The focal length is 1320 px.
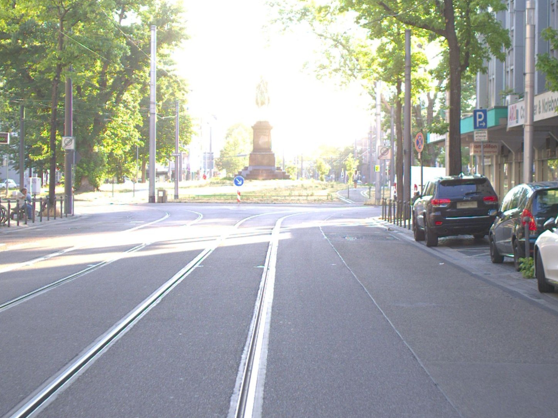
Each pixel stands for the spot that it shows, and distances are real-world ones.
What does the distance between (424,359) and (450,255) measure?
1764 cm

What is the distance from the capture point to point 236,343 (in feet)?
41.5

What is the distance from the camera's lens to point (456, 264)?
26.0m

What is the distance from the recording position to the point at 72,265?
24.1 metres

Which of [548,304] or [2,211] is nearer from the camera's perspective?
[548,304]

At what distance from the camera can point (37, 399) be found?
9.45 m

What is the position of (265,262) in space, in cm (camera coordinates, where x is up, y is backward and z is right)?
(-102, -2568, -25)

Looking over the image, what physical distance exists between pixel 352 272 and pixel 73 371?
12.4 m

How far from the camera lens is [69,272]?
72.4 ft

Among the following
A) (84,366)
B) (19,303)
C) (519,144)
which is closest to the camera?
(84,366)

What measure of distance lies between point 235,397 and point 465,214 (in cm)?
2384

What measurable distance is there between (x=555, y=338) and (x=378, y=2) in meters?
24.9

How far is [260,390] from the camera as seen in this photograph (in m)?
9.98

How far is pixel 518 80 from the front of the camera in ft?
187

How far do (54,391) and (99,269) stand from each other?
44.6ft

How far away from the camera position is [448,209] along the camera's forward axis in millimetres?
32959

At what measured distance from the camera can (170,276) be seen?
21.3 meters

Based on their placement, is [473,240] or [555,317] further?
[473,240]

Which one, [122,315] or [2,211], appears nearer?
[122,315]

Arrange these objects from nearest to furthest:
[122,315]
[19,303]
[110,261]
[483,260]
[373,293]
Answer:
1. [122,315]
2. [19,303]
3. [373,293]
4. [110,261]
5. [483,260]

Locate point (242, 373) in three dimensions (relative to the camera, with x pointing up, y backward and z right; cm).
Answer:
(-132, -1071, -29)

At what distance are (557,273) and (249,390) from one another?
385 inches

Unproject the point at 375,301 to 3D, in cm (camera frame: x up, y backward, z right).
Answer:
(-120, -1716, 124)
